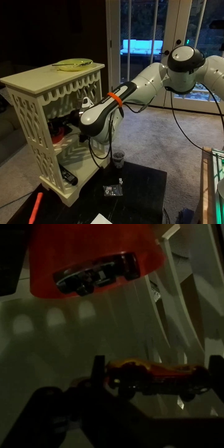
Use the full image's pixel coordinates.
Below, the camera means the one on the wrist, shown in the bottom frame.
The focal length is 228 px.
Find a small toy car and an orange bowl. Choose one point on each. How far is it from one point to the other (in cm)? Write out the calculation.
Small toy car: at (157, 379), depth: about 14.4 cm
Orange bowl: at (89, 239), depth: about 14.9 cm
Offset across the image: about 10.1 cm
Depth offset = 14.9 - 14.4 = 0.5 cm
Distance = sqrt(offset across the image^2 + depth offset^2) = sqrt(10.1^2 + 0.5^2) = 10.1 cm
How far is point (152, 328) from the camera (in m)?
0.302
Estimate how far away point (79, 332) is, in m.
0.322
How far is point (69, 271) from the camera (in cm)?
17.0
